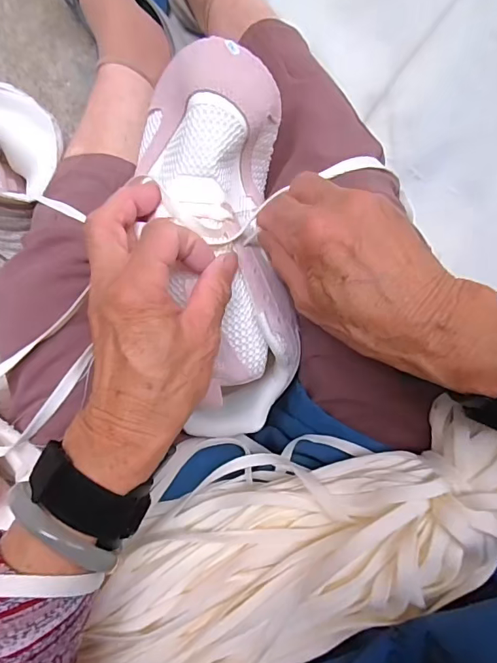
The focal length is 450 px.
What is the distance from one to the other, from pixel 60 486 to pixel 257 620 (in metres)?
0.138

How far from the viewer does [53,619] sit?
0.644 feet

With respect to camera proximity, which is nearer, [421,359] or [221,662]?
[421,359]

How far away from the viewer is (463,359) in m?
0.201

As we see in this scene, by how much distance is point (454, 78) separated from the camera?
57.6cm

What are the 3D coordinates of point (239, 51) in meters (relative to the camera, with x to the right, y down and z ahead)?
(-0.005, -0.159, 0.253)

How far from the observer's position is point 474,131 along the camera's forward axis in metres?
0.587

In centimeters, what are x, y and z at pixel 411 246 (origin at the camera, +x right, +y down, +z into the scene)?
(7.9, -4.1, 21.7)

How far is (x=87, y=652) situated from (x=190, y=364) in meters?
0.195

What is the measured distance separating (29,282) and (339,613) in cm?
27.9

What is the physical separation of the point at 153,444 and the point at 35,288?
0.496 ft

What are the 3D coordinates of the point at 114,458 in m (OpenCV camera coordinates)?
(-0.063, 0.059, 0.209)

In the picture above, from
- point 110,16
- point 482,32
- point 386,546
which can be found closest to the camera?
point 386,546

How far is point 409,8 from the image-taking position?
0.570m

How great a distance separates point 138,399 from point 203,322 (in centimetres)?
5.1

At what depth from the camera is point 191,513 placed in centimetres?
28.5

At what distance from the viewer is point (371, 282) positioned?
209 mm

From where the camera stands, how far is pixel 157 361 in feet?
0.698

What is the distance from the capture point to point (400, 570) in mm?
226

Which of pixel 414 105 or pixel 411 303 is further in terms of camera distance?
pixel 414 105

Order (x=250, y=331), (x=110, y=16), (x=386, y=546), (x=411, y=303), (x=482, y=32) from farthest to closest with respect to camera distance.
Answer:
(x=482, y=32) → (x=110, y=16) → (x=250, y=331) → (x=386, y=546) → (x=411, y=303)

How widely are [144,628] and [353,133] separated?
0.361 m

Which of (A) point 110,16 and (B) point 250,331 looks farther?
(A) point 110,16
